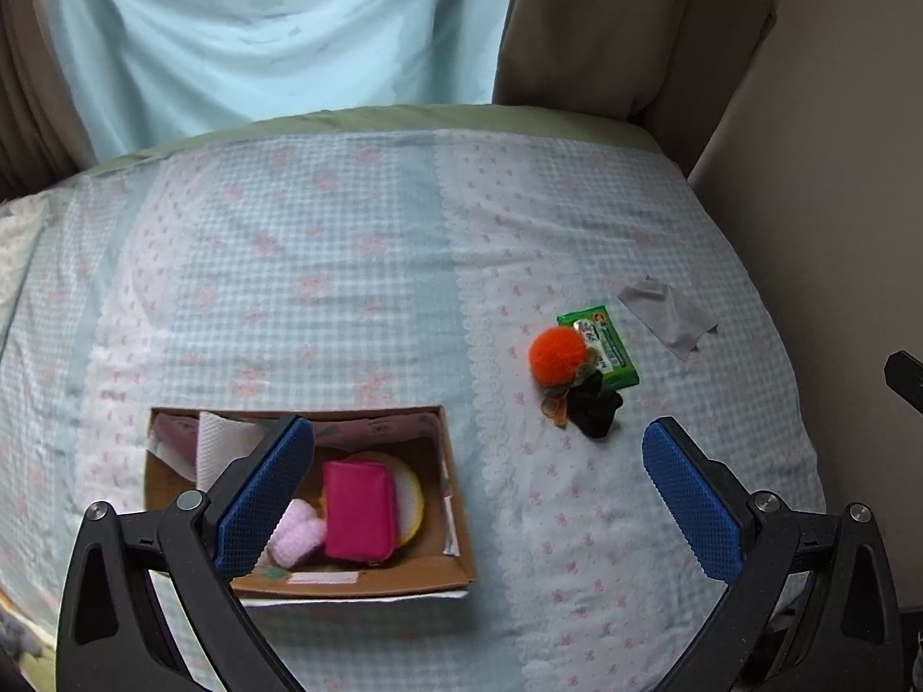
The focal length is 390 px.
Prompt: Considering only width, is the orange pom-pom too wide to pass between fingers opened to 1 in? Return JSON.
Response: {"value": true}

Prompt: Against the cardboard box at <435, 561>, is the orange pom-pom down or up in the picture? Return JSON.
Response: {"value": "up"}

